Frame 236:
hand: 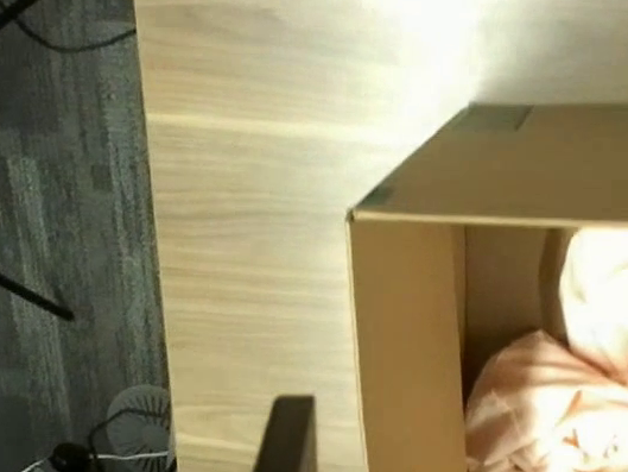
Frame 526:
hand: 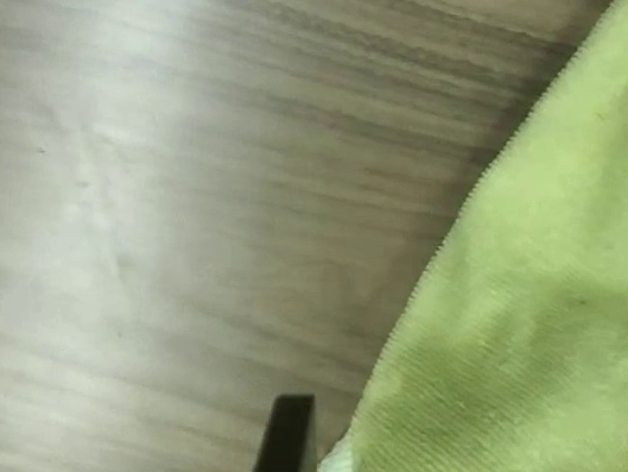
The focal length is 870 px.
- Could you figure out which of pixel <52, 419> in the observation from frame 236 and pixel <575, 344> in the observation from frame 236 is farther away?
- Pixel <52, 419> in the observation from frame 236
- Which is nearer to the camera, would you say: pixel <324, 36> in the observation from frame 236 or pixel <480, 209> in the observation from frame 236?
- Pixel <480, 209> in the observation from frame 236
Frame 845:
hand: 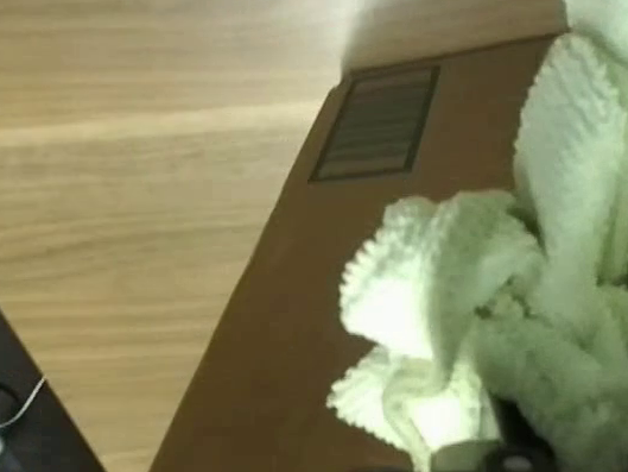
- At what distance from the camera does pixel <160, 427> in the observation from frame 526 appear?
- 282 millimetres
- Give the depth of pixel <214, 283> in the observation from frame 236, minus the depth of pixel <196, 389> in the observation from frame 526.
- 442 millimetres
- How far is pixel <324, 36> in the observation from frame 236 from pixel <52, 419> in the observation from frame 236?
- 1439 millimetres
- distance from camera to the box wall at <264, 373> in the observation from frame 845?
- 223 millimetres
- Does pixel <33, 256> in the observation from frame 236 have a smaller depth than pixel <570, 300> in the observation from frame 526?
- Nope
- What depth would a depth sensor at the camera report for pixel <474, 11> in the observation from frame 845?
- 349 millimetres
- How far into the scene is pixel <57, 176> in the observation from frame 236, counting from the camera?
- 1664 millimetres
